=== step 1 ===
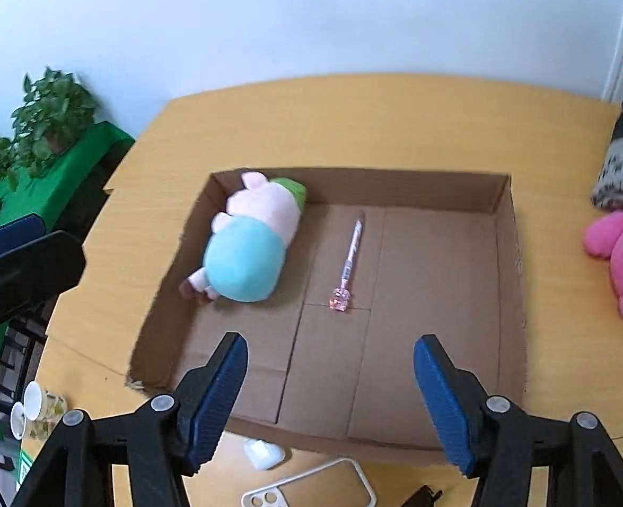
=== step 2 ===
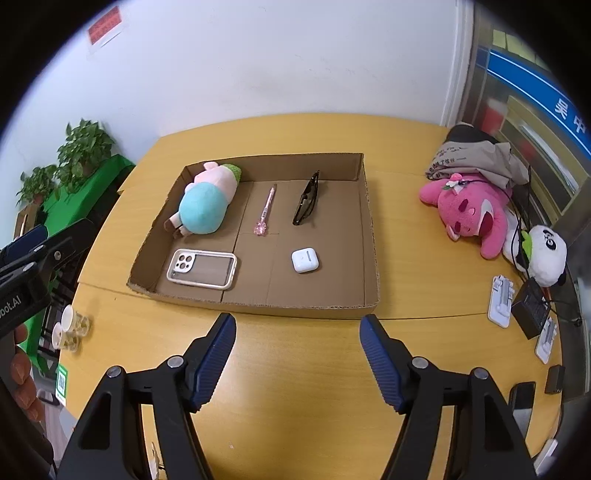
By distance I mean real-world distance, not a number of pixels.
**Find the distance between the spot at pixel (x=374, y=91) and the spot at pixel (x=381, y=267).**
They're about 672 millimetres apart.

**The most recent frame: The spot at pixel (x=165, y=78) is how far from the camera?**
Around 566 millimetres.

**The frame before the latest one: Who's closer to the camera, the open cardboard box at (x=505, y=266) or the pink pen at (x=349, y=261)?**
the open cardboard box

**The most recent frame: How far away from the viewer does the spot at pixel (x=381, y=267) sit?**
The spot at pixel (x=381, y=267) sits about 386 millimetres away.

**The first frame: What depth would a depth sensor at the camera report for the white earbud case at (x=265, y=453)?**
Maybe 315 millimetres.

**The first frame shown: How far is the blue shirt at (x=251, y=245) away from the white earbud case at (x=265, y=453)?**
It's about 246 millimetres.

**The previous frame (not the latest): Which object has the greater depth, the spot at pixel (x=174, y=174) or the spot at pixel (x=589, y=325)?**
The spot at pixel (x=174, y=174) is the farther one.

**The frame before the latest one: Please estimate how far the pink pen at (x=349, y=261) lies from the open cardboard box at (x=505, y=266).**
My estimate is 203 millimetres.

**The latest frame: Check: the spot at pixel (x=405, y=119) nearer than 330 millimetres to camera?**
no

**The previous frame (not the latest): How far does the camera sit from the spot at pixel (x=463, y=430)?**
Somewhere near 68 millimetres.

